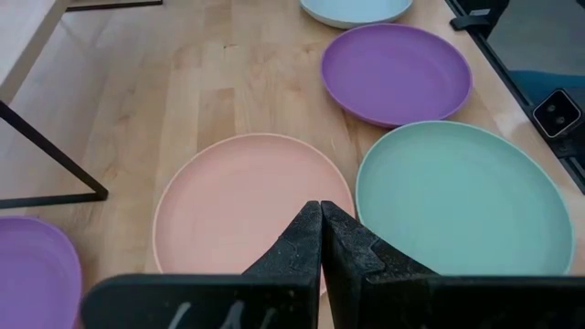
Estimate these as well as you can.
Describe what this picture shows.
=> Several round plates in different colours lie on a wooden surface, with a dark gripper in the foreground.
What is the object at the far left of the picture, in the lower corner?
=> It is a purple plate, only partly in view.
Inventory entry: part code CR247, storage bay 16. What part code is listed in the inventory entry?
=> CR247
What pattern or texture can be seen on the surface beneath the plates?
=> It has a wood grain pattern made of light brown strips joined together.
If I wanted my jaws lined up with the peach plate at x=239, y=201, how far would I slide sideways (cm)? Answer in a sentence.
=> The lateral shift required before the jaws line up with the peach plate at x=239, y=201 is 7.2 centimetres left.
